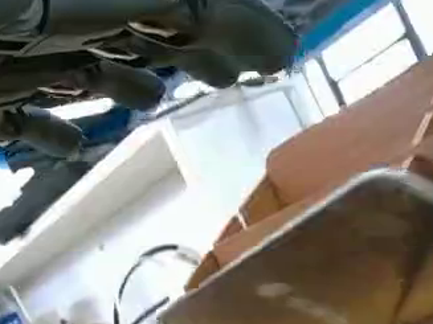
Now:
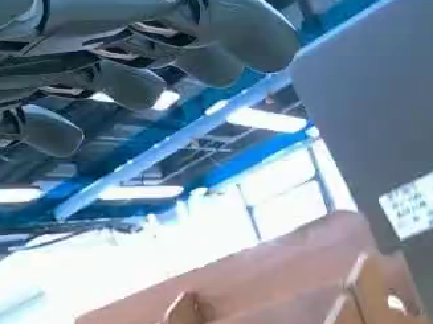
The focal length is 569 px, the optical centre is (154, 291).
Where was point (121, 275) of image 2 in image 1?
[256, 139]
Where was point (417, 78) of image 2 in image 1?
out of view
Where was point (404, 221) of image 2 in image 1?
out of view
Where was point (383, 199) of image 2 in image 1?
out of view
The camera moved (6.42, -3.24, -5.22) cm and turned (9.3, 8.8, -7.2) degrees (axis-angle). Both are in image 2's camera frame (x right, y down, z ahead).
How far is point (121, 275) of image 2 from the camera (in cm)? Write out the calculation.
Match in image 1: (256, 139)
Lens distortion: small
With the camera's turn undone = (256, 139) rotated by (-9.3, -8.8, 7.2) degrees = (178, 244)
Disparity in x = 178 - 121 = 57 px
Pixels from centre = 178 - 154 = 24 px
Depth = (focal length * move right - pixels from centre * move ahead) / disparity = (569 * 6.42 - 24 * (-5.22)) / 57 = (3652.98 - (-125.28)) / 57 = 3778.26 / 57 = 66.3 cm
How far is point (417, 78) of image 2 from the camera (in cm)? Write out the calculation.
Match in image 1: out of view, so can't triangulate
Depth: about 28.6 cm
